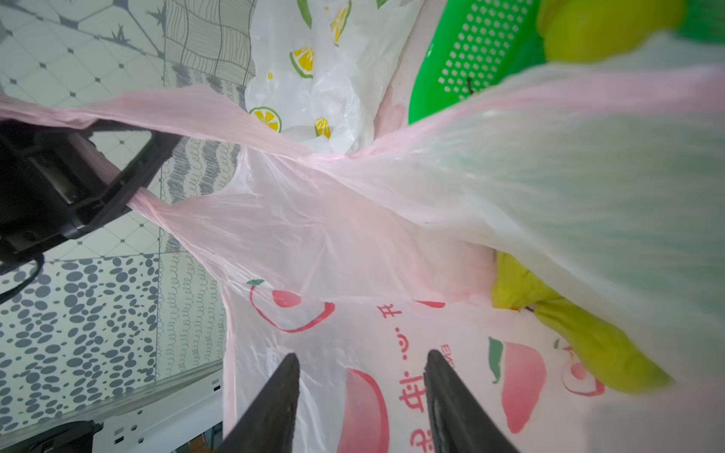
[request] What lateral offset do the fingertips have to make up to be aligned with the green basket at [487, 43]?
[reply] right 4.8 inches
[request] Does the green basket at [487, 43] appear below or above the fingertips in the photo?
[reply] above
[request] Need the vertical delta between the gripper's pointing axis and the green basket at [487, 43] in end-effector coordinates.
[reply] up 4.8 inches
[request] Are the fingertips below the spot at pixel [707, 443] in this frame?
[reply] no
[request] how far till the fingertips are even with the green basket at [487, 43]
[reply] 9.1 inches
